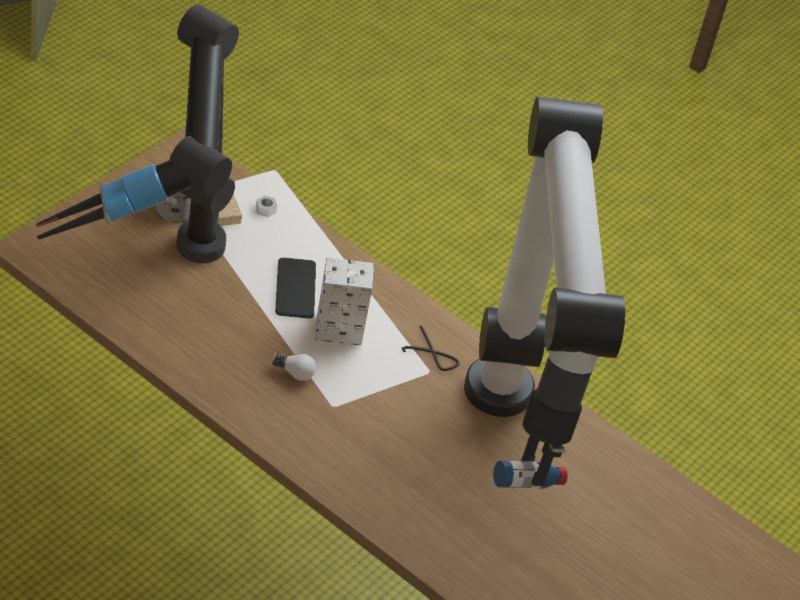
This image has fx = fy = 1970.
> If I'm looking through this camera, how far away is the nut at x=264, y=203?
4.0 m
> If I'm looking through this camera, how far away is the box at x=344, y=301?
3.7 m
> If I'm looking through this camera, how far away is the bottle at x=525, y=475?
3.2 m
